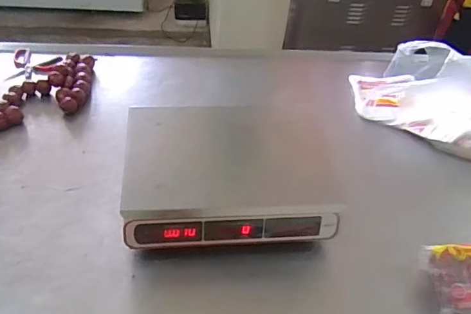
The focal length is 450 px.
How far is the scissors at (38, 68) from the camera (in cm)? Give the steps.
Edges: (4, 80), (63, 58)
Physical span across the view ≈ 15.5 cm
Span in pixels = √((63 − 4)² + (80 − 58)²) = 63 px
Depth = focal length × physical span ÷ span in pixels = 450 × 15.5 ÷ 63 = 110.7 cm
